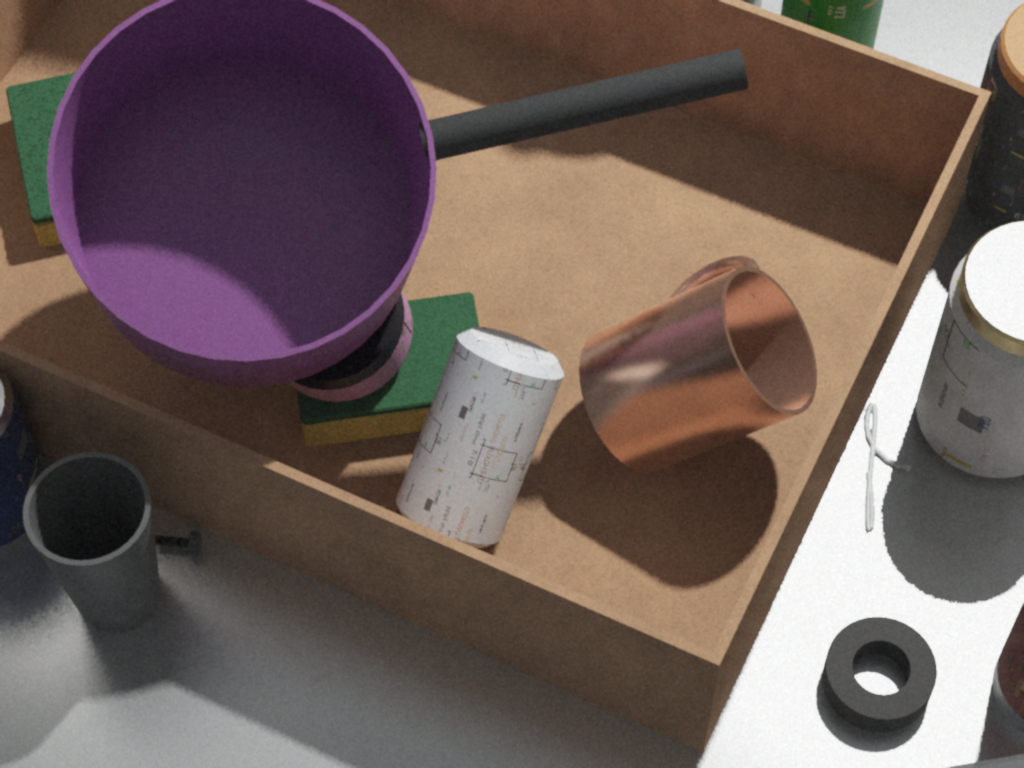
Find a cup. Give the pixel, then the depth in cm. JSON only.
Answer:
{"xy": [93, 526], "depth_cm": 125.6}

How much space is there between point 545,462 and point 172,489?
21.7cm

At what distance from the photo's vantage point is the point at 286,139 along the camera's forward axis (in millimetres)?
1281

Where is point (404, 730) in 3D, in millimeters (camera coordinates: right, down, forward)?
(-59, 191, 1239)

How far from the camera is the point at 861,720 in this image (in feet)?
4.032

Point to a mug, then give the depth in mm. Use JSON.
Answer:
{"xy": [692, 370], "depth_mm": 1224}

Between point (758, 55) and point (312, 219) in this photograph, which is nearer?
point (312, 219)

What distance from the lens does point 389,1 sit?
1497 millimetres

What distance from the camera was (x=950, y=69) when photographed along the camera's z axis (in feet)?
4.819

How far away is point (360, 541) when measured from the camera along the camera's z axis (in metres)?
1.210

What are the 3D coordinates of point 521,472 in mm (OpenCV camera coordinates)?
(5, 49, 1241)

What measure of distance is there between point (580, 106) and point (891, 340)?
0.904ft

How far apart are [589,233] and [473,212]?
74 millimetres

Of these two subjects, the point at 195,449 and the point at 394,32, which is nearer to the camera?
the point at 195,449

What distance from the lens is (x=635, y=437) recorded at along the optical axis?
49.58 inches

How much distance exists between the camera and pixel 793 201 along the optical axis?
1.413 metres

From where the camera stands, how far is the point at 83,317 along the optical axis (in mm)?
1372

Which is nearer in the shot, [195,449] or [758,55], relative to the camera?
[195,449]

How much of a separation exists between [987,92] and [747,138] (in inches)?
7.12
